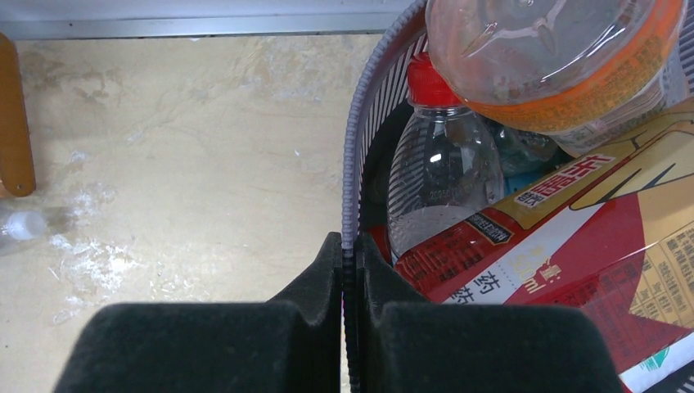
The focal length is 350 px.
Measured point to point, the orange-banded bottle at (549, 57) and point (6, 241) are 0.56 meters apart.
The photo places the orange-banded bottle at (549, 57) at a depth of 0.09 meters.
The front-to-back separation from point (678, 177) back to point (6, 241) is 0.30 meters.
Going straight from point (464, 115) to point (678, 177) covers 0.07 meters.
